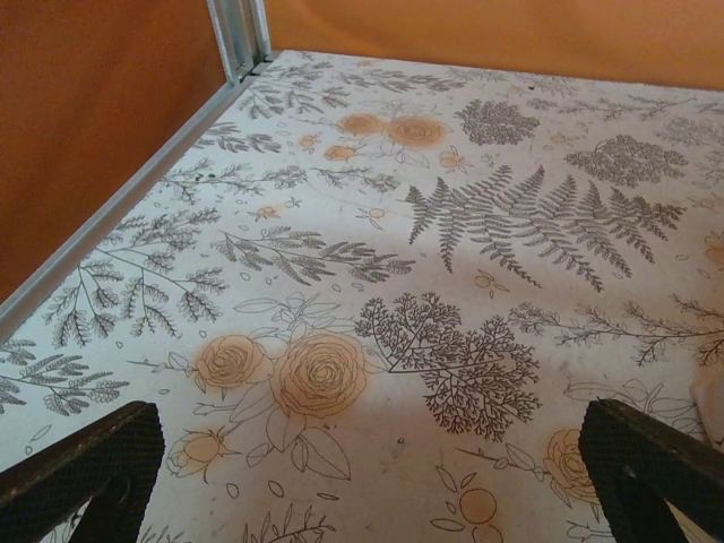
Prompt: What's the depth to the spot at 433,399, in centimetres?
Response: Around 17.7 centimetres.

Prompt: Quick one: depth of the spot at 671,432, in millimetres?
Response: Around 73 millimetres.

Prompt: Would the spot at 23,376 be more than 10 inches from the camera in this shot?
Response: No.

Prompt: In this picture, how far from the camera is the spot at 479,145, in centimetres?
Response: Around 29.5 centimetres.

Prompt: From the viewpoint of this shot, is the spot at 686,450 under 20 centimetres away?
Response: Yes.

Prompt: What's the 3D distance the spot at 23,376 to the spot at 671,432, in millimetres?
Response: Around 231 millimetres.

